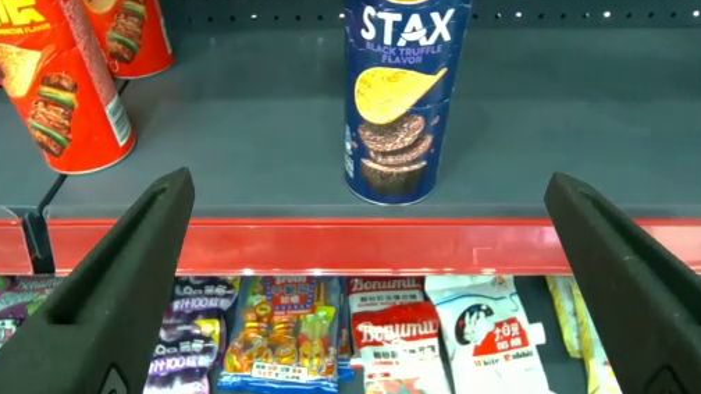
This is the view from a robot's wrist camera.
- distance camera the blue can
Use metres.
= 0.238
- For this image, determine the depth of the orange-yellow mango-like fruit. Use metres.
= not in this picture
